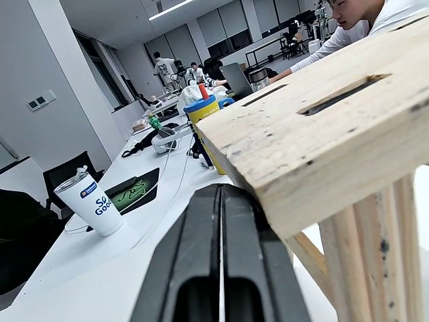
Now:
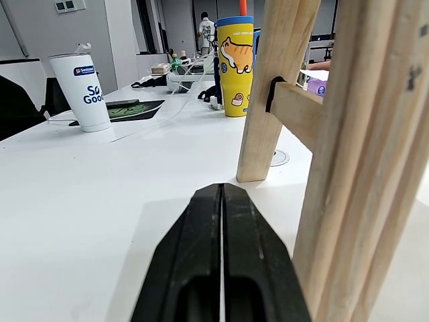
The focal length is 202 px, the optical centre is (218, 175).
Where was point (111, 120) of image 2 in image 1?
[121, 213]
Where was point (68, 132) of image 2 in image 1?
[89, 241]
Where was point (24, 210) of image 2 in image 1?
out of view
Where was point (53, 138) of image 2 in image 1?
[80, 255]
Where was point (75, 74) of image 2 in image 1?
[82, 197]
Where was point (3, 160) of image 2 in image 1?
[48, 300]
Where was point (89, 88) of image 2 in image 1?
[97, 201]
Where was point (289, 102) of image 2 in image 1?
hidden
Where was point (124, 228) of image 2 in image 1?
out of view
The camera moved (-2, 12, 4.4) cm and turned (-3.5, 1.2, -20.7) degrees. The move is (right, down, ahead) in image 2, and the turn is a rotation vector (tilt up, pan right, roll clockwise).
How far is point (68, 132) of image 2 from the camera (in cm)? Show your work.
In image 1: (89, 241)
Lens distortion: small
With the camera's turn undone = (89, 241) rotated by (3.5, -1.2, 20.7) degrees = (72, 178)
Disparity in y = 178 - 132 = 46 px
Pixels from centre = 178 - 175 = 3 px
Depth = (focal length * move down - pixels from centre * move ahead) / disparity = (202 * 12 - 3 * 4.4) / 46 = (2424 - 13.2) / 46 = 2410.8 / 46 = 52.4 cm
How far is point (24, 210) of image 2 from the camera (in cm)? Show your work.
In image 1: out of view, so can't triangulate
Estimated depth: about 24.1 cm
